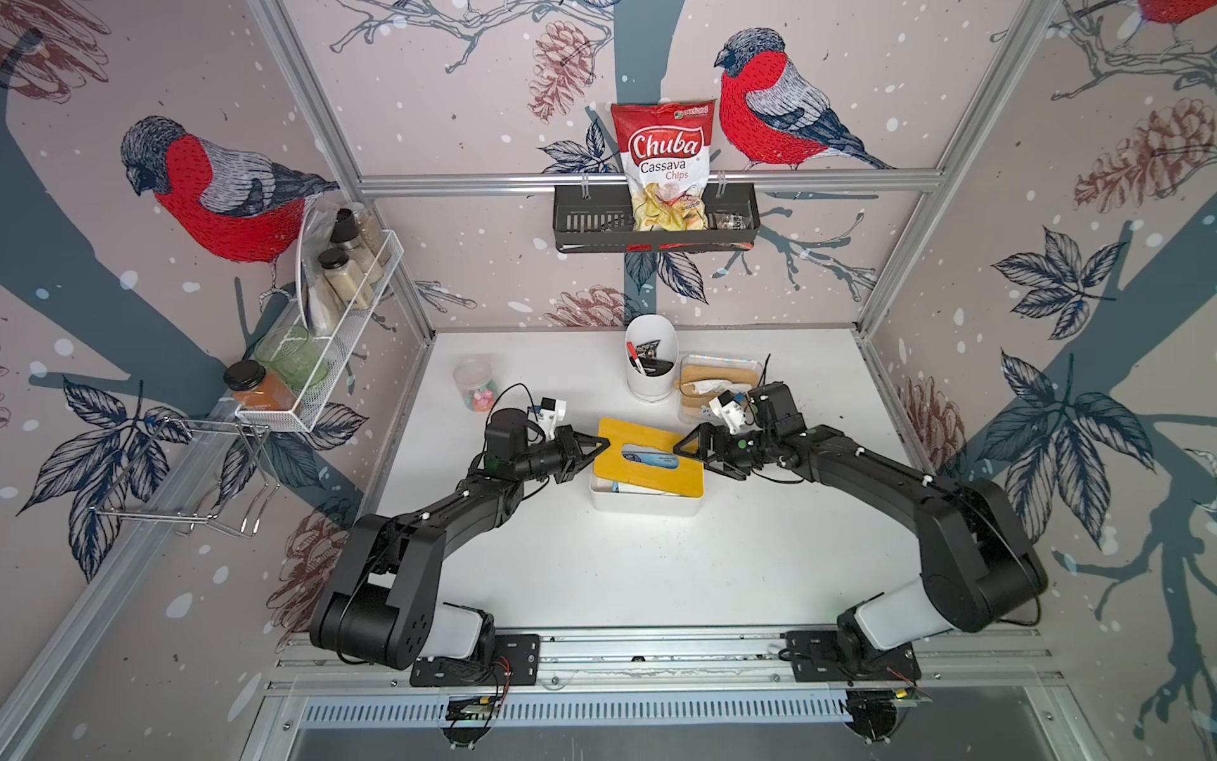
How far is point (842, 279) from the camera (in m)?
1.208
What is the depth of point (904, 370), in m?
1.121
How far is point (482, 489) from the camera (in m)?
0.656
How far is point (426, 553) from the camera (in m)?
0.453
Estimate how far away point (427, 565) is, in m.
0.448
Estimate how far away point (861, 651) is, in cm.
66.2
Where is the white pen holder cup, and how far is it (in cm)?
(651, 340), 105.3 cm
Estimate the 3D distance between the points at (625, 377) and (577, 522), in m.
0.353
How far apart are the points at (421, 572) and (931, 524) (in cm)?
49.9
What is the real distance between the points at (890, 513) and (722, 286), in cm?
77.5
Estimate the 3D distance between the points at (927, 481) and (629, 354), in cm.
61.9
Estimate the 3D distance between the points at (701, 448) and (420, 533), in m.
0.455
